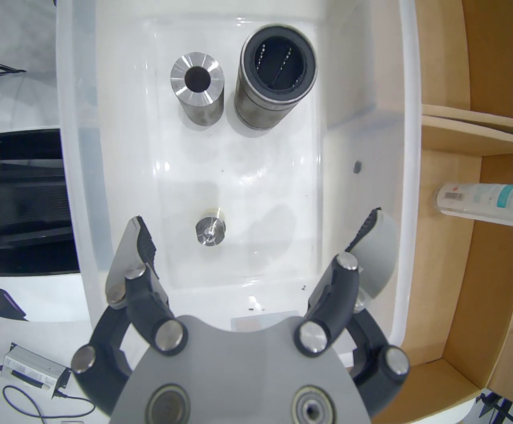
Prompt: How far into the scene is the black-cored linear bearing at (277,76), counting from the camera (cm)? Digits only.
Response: 15.2

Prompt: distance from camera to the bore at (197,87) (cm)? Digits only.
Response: 14.1

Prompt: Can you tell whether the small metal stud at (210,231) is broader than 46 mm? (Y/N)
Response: N

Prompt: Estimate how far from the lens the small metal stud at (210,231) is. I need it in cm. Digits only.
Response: 14.8

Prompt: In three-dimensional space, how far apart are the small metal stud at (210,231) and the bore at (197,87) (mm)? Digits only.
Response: 109

